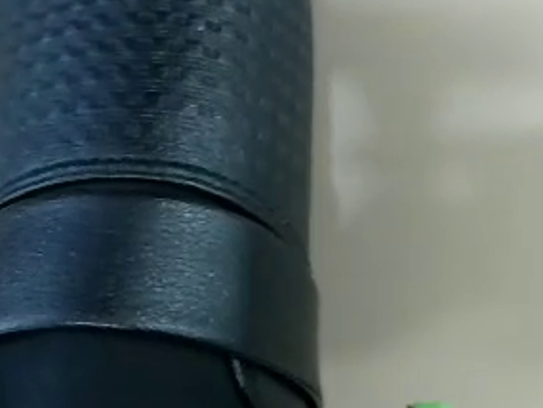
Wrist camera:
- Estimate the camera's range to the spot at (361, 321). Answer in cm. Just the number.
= 18.9
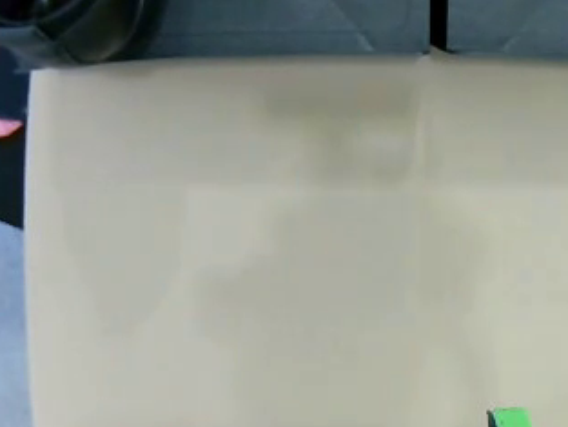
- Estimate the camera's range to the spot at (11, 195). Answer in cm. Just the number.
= 89.4
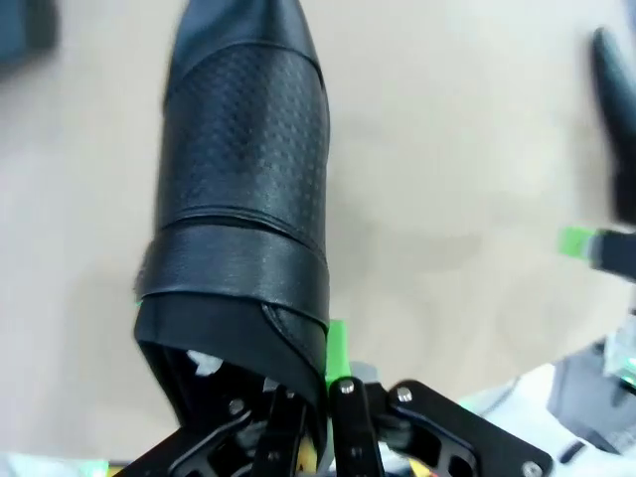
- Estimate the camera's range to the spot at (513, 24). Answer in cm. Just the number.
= 30.1
